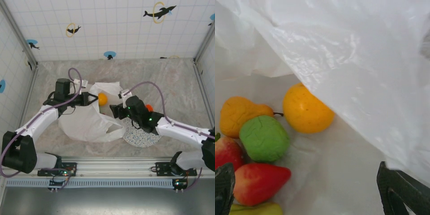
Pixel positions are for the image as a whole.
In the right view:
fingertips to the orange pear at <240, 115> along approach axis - 15.5 cm.
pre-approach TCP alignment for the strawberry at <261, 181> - Left: 5.1 cm, down: 9.5 cm.
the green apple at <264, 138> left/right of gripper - Left.
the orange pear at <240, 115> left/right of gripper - Left.
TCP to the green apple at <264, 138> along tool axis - 11.4 cm.
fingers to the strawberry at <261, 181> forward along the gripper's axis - 7.5 cm.
